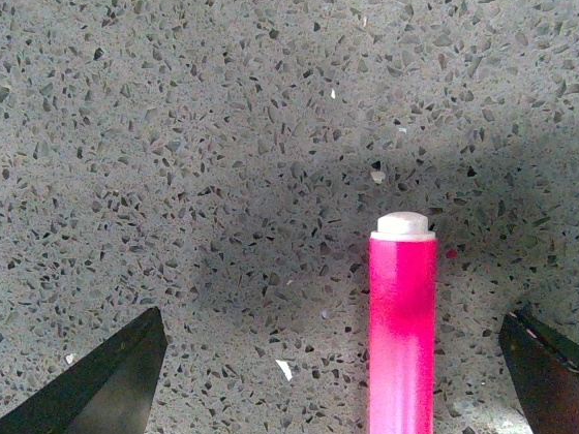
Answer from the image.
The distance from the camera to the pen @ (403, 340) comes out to 0.091 metres.
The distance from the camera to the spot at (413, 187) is 0.100 metres.
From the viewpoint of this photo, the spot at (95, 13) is 0.110 metres away.
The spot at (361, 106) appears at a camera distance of 0.101 metres.
